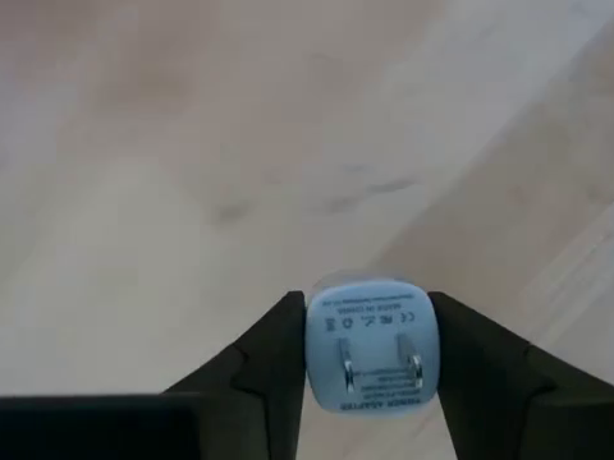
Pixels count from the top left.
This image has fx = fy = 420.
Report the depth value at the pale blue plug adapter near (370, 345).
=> Roughly 8.9 cm from the viewpoint.
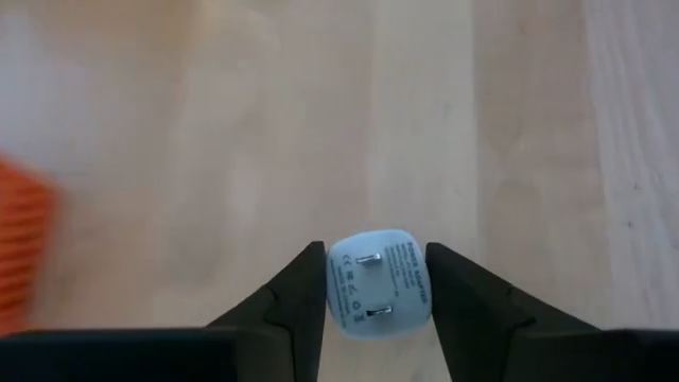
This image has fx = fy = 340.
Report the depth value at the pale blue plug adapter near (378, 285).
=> Roughly 9.2 cm from the viewpoint.
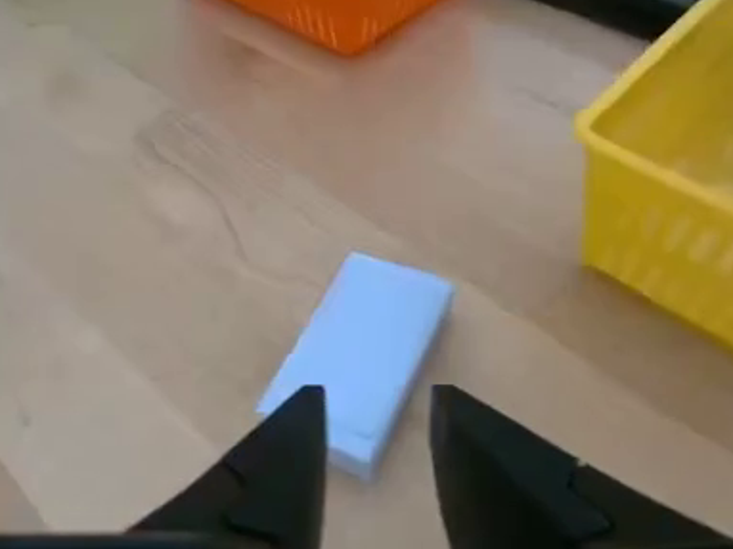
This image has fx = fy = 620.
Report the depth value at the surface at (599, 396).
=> Roughly 18.4 cm from the viewpoint.
